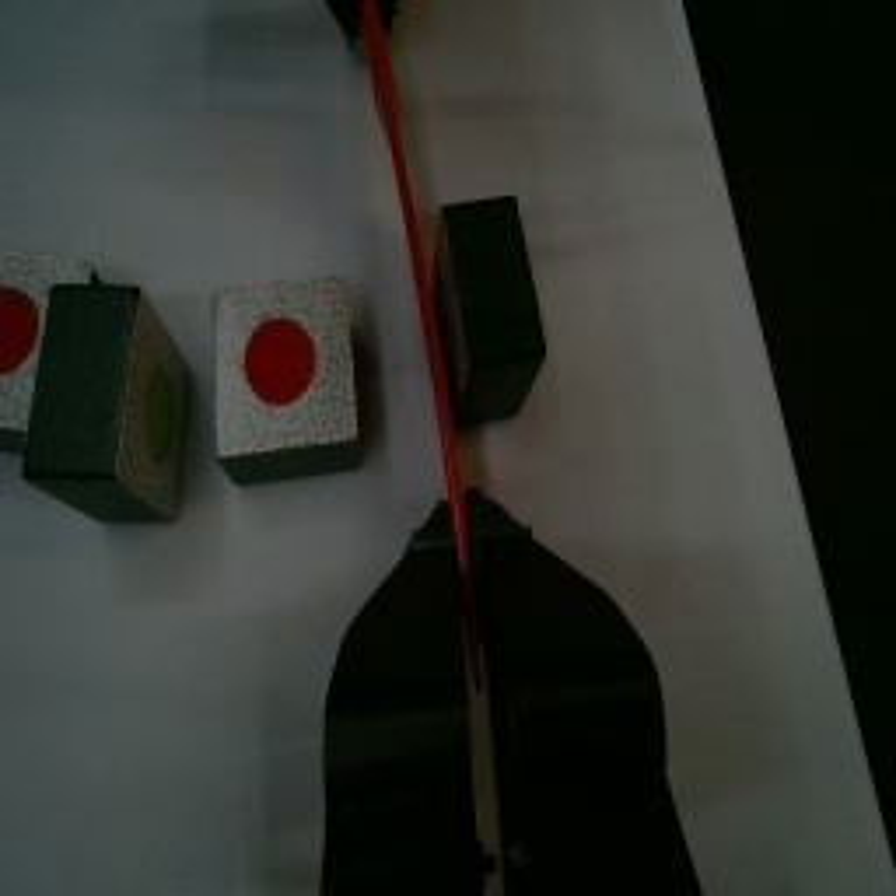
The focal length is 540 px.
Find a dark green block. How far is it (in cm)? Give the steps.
Location: (110, 390)
Edge pixels: (37, 397), (184, 409)
Span in pixels = sqrt((184 - 37)**2 + (409 - 397)**2) = 147 px
Actual span ~ 3.1 cm
Distance from the camera = focal length * actual span / span in pixels = 540 * 3.1 / 147 = 11.4 cm
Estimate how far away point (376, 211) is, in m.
0.153
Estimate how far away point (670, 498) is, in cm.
14.2
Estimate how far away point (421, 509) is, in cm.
13.7
